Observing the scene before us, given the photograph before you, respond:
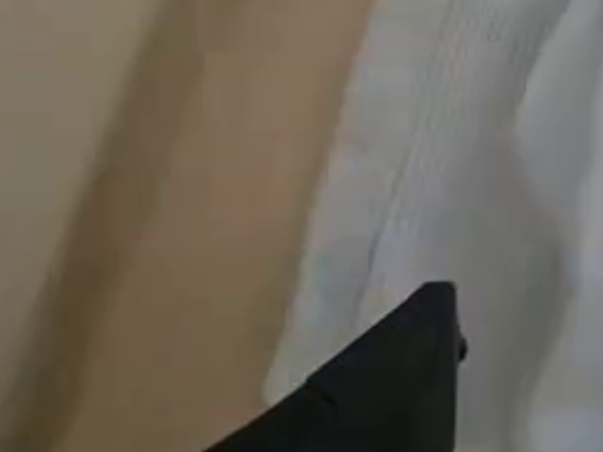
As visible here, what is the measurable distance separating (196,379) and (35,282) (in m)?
0.035

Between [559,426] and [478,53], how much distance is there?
2.83 inches

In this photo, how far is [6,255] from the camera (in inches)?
6.40

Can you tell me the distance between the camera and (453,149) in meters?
0.150

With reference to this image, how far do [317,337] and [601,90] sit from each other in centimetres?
7.2

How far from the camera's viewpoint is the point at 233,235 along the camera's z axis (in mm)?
157

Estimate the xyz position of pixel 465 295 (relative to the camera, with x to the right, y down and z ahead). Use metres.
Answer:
(0.031, 0.013, 0.149)

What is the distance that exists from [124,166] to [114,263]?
0.72 inches

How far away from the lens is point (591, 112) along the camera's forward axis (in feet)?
0.475

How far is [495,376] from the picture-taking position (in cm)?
14.7

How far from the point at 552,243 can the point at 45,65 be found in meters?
0.102

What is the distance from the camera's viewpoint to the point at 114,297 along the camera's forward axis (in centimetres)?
16.0

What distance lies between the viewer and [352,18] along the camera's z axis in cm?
15.4

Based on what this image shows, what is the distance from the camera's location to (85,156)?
0.161m

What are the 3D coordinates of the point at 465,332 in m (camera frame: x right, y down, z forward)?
(0.031, 0.020, 0.149)

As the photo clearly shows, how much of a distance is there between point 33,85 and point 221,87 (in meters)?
0.035

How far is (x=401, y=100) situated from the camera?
15.2 centimetres

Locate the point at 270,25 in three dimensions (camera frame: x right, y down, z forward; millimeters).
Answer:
(-5, -39, 156)
